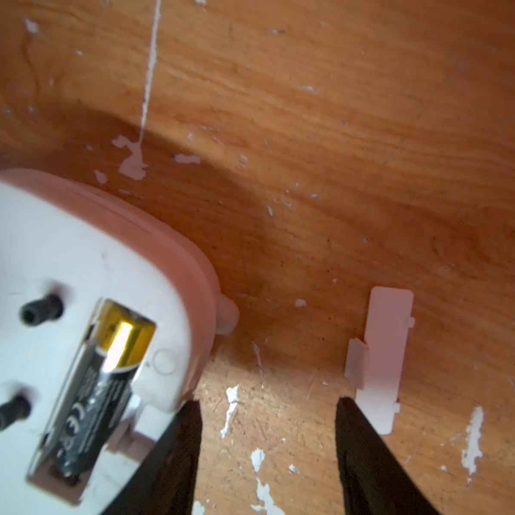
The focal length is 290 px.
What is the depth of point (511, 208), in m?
0.11
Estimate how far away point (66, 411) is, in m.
0.09
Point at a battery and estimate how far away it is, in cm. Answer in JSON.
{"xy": [103, 383], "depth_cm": 8.2}
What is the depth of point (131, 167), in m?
0.11
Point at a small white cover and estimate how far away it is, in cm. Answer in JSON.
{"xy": [384, 356], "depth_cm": 11.9}
